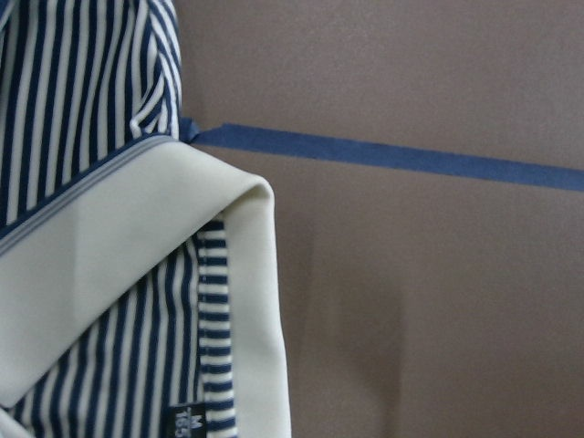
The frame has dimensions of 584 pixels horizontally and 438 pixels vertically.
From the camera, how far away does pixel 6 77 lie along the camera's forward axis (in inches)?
5.89

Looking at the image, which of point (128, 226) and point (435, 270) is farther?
point (435, 270)

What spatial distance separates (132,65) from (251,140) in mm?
51

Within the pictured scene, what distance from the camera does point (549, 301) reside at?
19.0 centimetres

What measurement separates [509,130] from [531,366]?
0.106 meters

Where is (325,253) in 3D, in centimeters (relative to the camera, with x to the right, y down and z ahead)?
(1.3, 1.4, 17.1)

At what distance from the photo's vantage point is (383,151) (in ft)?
0.589

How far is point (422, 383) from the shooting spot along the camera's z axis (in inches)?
6.93

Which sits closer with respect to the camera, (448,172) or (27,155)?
(27,155)

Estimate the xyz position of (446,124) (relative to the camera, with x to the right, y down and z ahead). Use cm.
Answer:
(6.8, -4.1, 18.6)

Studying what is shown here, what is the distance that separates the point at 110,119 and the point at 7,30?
1.90 inches

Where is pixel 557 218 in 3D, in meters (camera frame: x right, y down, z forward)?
(0.122, 0.000, 0.194)

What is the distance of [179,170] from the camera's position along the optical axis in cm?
14.6

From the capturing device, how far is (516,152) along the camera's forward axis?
19.2 cm

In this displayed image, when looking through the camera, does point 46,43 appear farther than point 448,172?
No

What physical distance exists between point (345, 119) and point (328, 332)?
8.8cm

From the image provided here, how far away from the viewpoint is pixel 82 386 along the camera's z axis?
0.488 feet

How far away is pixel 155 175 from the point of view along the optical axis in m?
0.146

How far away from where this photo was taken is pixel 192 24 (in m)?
0.167

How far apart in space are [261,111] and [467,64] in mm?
97

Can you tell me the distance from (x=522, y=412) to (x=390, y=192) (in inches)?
4.45
